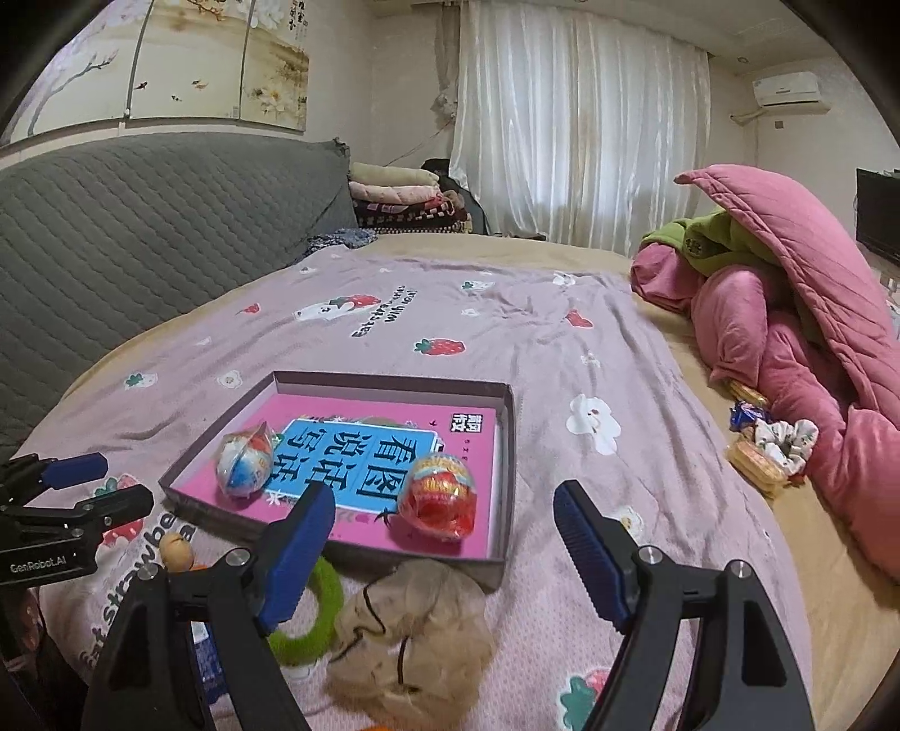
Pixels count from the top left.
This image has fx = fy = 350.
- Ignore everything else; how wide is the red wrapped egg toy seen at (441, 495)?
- 53 mm wide.
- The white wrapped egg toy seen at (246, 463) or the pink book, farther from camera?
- I'd go with the pink book.
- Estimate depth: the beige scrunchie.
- Close to 143 mm.
